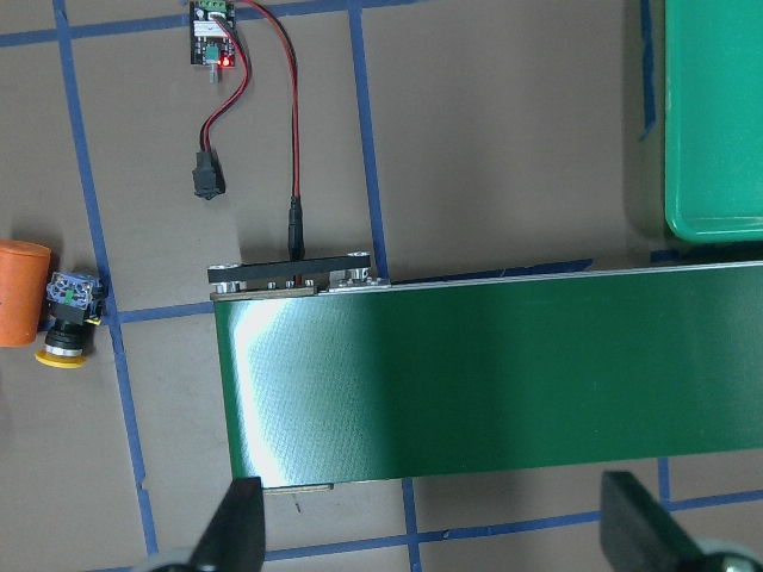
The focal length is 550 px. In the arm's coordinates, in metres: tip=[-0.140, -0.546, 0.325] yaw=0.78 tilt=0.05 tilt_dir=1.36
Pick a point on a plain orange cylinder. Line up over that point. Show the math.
Plain orange cylinder: pixel (25, 261)
Spot straight below the gripper: (390, 334)
Offset right in the picture ≈ -0.290 m
Offset up in the picture ≈ 0.059 m
Picture right, in the arm's axes = (cos(yaw), sin(yaw)) = (cos(0.78), sin(0.78)) = (0.711, 0.703)
Picture up, in the arm's axes = (-sin(yaw), cos(yaw)) = (-0.703, 0.711)
Move = offset right × picture right + offset up × picture up = -0.290 × (0.711, 0.703) + 0.059 × (-0.703, 0.711) = (-0.248, -0.162) m
Goal = tip + move = (-0.140, -0.546) + (-0.248, -0.162) = (-0.388, -0.708) m
Distance to move = √((-0.248)² + (-0.162)²) = 0.296 m
Lined up to begin with (within 0.02 m)? 0.296 ≥ 0.02, so no
